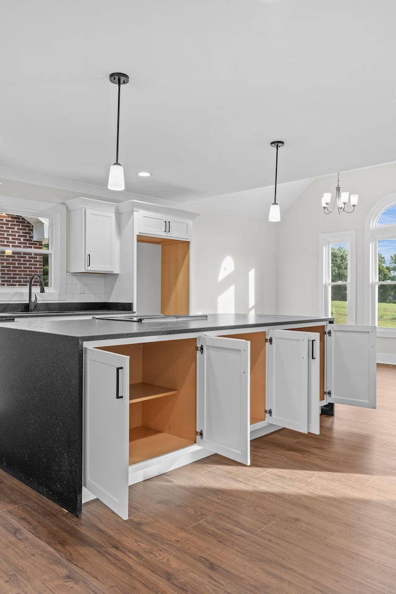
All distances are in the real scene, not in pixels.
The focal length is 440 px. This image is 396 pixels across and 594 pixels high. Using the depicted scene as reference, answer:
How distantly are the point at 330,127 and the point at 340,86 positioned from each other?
2.29 feet

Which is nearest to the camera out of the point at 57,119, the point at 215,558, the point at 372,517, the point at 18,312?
the point at 215,558

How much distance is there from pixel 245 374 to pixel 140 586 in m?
1.13

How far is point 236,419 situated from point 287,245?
21.4ft

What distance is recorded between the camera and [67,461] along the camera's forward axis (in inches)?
83.3

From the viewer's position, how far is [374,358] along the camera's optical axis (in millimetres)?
3701

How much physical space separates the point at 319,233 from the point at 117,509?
22.7ft

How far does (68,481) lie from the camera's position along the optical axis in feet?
6.92

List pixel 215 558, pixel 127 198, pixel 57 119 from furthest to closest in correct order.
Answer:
pixel 127 198 > pixel 57 119 > pixel 215 558

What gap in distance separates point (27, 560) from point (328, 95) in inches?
120

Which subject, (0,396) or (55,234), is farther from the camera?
(55,234)

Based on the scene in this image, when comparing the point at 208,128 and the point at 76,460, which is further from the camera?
the point at 208,128

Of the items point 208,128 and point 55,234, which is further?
point 55,234

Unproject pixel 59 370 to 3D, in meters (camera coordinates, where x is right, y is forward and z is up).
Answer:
(-0.69, 2.19, -0.36)

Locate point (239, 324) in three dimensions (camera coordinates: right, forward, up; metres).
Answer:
(0.27, 2.92, -0.18)

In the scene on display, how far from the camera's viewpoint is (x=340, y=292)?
25.7 ft

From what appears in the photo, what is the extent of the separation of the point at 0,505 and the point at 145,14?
246 centimetres

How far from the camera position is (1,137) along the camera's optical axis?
3.69 meters

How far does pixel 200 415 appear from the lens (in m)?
2.70

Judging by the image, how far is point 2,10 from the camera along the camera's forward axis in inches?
80.2

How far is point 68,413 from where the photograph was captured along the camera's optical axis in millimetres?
2127

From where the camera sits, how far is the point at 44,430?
229 centimetres

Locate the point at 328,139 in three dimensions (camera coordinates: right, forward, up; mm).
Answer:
(1109, 3770, 1341)
